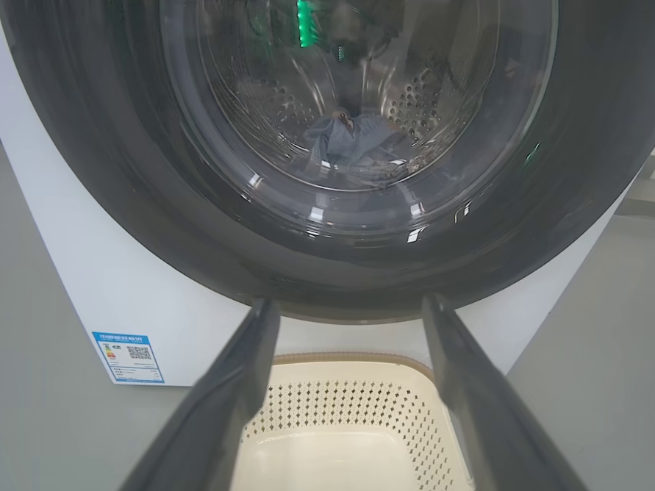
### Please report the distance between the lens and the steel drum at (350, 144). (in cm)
37.5 cm

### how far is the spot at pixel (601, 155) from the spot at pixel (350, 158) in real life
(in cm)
22.6 cm

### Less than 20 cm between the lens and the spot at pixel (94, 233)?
no

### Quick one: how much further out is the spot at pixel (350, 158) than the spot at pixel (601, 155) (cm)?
11.8 cm

